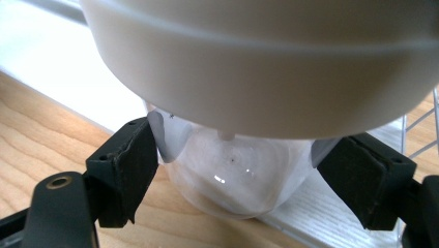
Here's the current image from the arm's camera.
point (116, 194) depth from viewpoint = 6.7 cm
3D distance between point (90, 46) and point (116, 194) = 17.2 cm
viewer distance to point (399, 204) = 6.6 cm
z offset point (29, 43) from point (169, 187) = 5.7 cm
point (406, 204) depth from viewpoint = 6.4 cm
